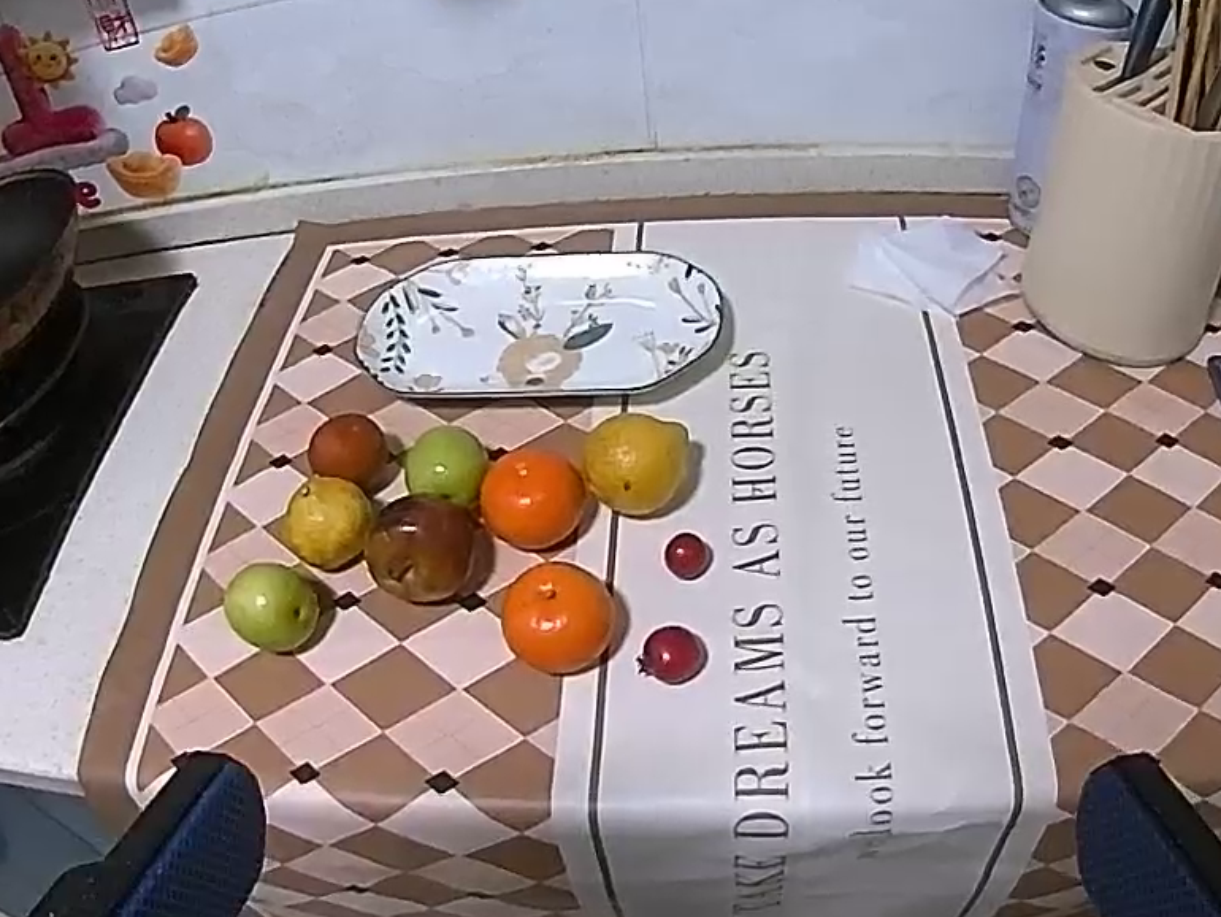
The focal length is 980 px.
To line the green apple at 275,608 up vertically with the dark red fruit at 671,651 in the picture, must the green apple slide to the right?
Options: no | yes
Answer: yes
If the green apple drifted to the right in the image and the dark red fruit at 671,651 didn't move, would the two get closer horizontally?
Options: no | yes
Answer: yes
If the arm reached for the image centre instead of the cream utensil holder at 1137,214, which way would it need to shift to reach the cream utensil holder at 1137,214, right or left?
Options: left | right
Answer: right
